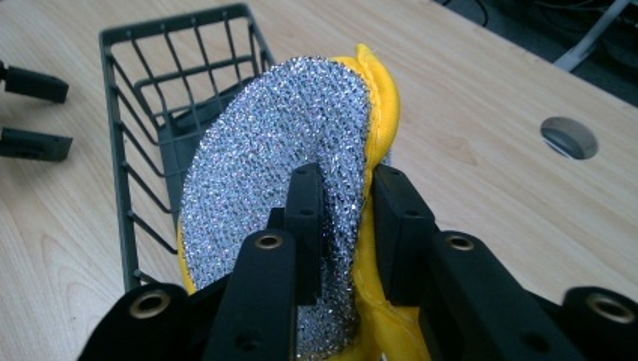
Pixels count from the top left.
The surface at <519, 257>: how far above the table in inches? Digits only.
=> 0.0
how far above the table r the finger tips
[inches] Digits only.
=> 5.0
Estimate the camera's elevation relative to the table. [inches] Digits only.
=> 8.9
